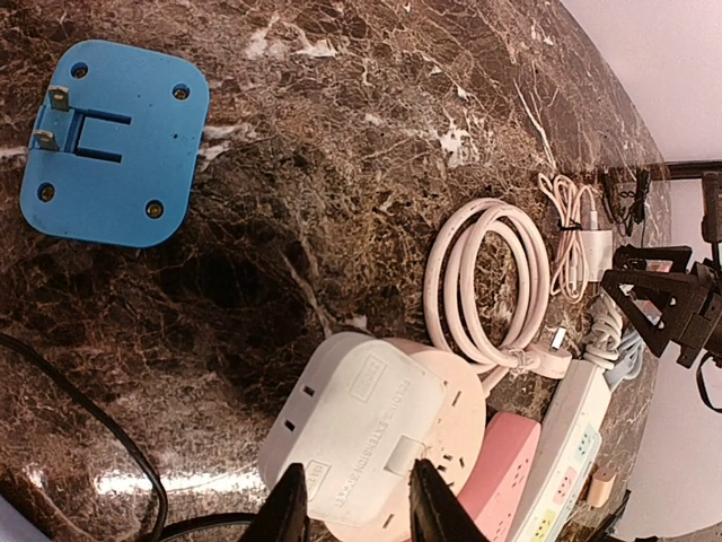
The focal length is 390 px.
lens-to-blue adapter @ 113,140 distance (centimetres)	9.8
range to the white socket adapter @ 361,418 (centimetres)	11.8
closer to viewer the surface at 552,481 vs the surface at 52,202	surface at 52,202
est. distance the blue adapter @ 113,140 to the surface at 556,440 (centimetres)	33.4
